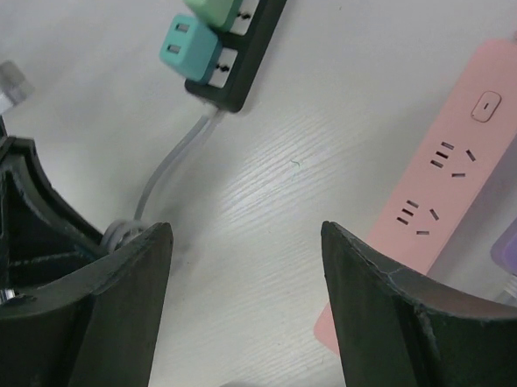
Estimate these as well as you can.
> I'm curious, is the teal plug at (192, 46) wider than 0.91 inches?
yes
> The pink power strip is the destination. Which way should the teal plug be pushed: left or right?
right
